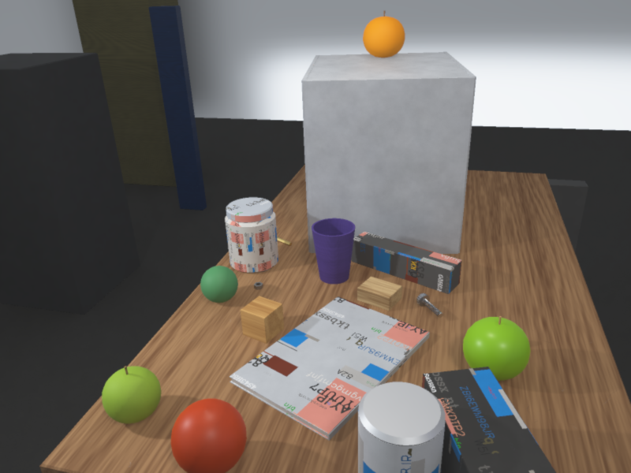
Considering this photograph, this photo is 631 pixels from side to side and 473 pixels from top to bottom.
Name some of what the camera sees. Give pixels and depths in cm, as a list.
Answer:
- bolt (425, 302): 78.0 cm
- jar (252, 235): 86.1 cm
- cube (262, 319): 70.7 cm
- box (407, 262): 84.7 cm

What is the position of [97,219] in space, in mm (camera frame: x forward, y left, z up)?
(2319, 953, 74)

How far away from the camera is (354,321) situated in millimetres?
748

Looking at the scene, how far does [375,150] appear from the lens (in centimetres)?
86.7

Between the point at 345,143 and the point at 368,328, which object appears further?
the point at 345,143

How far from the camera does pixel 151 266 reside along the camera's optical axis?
105.13 inches

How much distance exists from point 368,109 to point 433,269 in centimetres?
27.1

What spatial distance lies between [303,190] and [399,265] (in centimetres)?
45.0

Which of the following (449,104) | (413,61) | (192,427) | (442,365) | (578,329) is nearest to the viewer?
(192,427)

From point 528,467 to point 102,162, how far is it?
2246 mm

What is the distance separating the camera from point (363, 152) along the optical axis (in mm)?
870

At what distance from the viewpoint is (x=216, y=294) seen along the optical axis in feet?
2.589

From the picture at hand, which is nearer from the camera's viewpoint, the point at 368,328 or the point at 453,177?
the point at 368,328

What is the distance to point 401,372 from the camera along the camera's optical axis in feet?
2.169

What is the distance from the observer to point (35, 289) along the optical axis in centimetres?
229.6

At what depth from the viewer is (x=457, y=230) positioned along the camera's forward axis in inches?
36.14

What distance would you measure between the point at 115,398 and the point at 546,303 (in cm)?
60.3

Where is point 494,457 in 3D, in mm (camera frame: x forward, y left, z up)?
(440, -148, -183)
